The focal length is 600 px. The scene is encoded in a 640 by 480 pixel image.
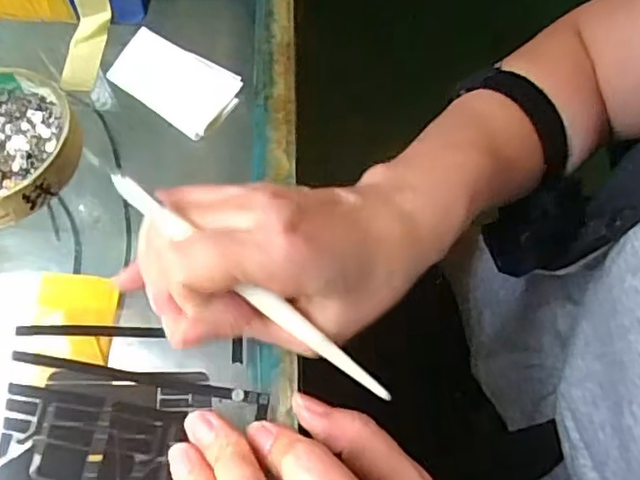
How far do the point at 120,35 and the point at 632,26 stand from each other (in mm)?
285

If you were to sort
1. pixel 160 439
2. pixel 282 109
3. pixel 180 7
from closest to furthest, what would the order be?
1. pixel 160 439
2. pixel 282 109
3. pixel 180 7

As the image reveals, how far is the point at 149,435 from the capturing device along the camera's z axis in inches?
9.82

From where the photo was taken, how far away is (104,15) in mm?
325

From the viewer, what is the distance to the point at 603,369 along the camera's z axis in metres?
0.29

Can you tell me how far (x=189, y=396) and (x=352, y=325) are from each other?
7.6 centimetres

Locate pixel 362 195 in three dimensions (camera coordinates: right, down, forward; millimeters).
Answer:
(19, -20, 268)

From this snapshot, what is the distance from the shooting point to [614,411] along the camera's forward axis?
278 millimetres

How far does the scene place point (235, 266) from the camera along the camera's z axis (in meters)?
0.22

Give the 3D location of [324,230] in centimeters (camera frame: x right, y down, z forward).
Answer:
(0.1, -0.4, 23.4)

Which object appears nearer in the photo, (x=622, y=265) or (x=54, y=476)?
(x=54, y=476)

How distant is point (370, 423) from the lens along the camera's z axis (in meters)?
0.24

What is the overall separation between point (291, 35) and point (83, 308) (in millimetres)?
191

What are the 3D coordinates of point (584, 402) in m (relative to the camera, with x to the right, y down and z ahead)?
(0.123, 0.075, 0.299)

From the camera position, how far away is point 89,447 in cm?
24.2

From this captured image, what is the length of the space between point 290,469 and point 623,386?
0.15m

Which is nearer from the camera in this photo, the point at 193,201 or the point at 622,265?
the point at 193,201

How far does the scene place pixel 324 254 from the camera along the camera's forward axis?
0.23 metres

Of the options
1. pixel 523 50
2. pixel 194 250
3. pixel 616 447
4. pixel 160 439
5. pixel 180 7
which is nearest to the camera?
pixel 194 250

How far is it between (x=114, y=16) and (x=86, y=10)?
16 millimetres

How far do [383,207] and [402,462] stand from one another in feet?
0.33

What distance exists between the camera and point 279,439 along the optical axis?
244 mm

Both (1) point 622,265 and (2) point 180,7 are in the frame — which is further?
(2) point 180,7
